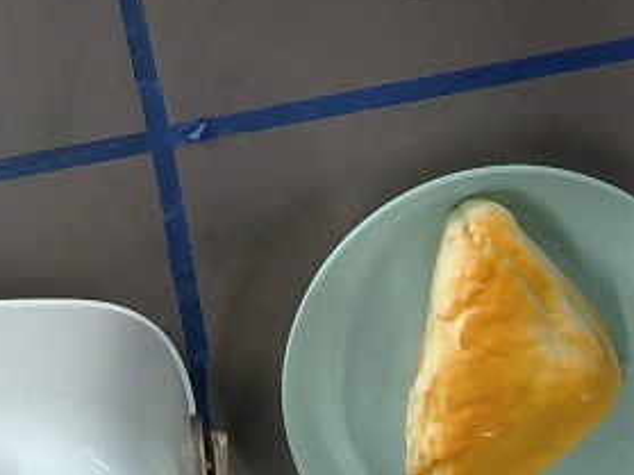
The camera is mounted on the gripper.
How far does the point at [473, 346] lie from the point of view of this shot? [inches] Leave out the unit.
18

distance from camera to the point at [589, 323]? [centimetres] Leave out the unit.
47

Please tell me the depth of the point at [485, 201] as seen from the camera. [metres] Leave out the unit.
0.47

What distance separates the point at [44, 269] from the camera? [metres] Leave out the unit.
0.47

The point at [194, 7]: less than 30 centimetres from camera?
no

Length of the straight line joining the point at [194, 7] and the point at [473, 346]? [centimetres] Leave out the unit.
19

